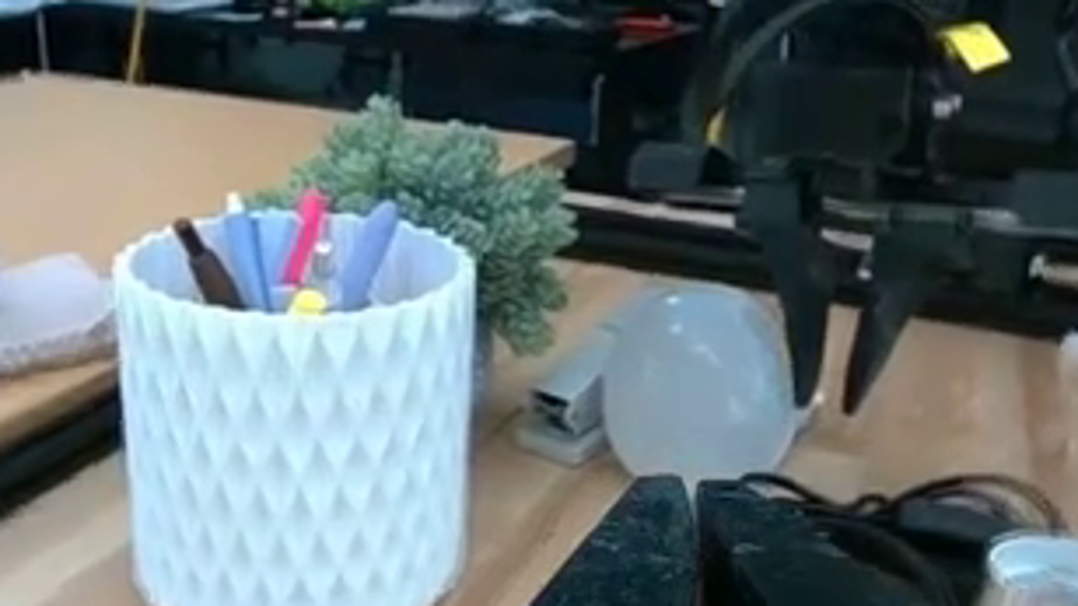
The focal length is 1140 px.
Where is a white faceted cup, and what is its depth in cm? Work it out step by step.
Position in the image: (299, 415)
Endpoints: (125, 442), (468, 433)
Size in pixels = √((468 − 125)² + (442 − 433)²) = 343 px
Actual size ≈ 11.0 cm
Distance = focal length × actual size / size in pixels = 1140 × 11.0 / 343 = 36.6 cm
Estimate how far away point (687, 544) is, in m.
0.09
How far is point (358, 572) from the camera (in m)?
0.37
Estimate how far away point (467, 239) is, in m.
0.46
